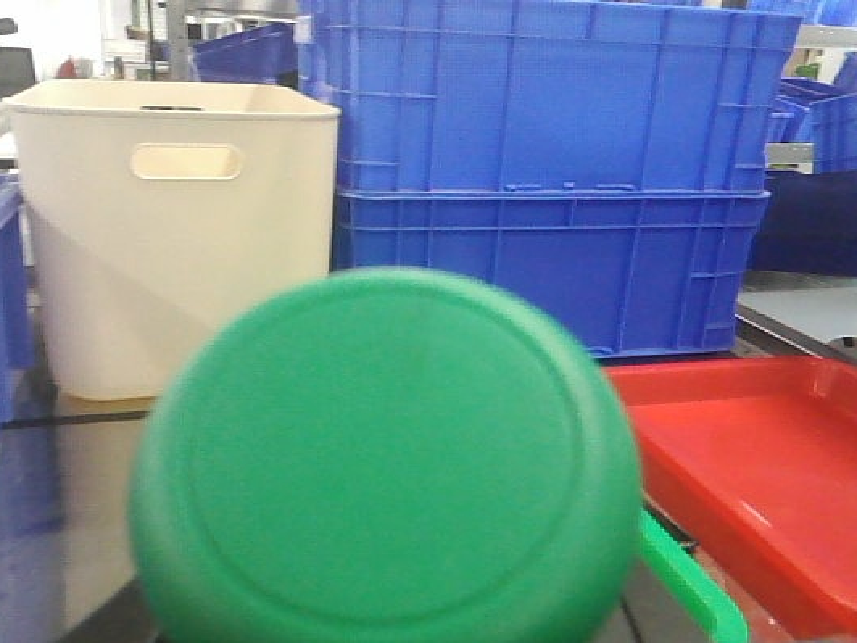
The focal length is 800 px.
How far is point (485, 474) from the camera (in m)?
0.069
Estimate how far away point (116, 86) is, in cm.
87.4
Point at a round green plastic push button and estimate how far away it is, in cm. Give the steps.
Pixel: (385, 492)
Opposite edges: (131, 502), (638, 502)
Size in the image = 638 - 131 = 507 px
Real size ≈ 4.4 cm
Distance from the camera = focal length · real size / size in the image = 800 · 4.4 / 507 = 6.9 cm
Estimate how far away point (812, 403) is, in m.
0.709
